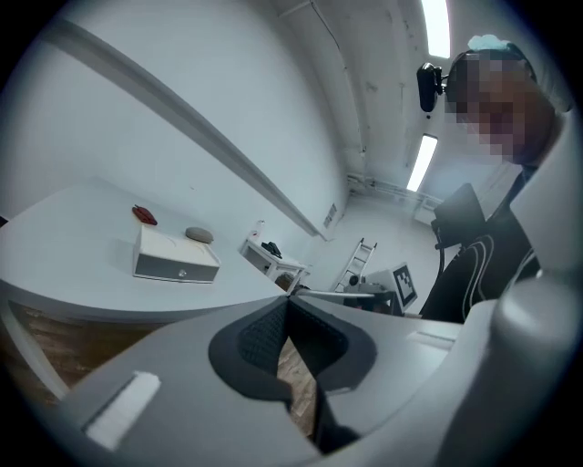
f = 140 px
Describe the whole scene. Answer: A wide-angle view shows a bright room with white walls and long ceiling lights. On the left, a white table holds a small white box with a drawer-like front, with a reddish item and a grey, rounded item on or just behind it. A person with a blurred face and a head-mounted device is on the right, and a ladder leans in the background.
For this image, determine the depth of the surface at (258, 222). Roughly is fine. Answer: Roughly 6ft.
Can you see whether the surface at (314, 137) or the box at (175, 258) is farther from the camera? Answer: The surface at (314, 137) is the more distant one.
How far off is the surface at (316, 262) from whoever took this picture? Roughly is fine. Answer: The surface at (316, 262) sits about 12ft away.
what depth is the surface at (237, 243) at
Roughly is fine. Answer: Around 5ft.
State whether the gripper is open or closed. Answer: The gripper looks open, with a gap between its dark jaws.
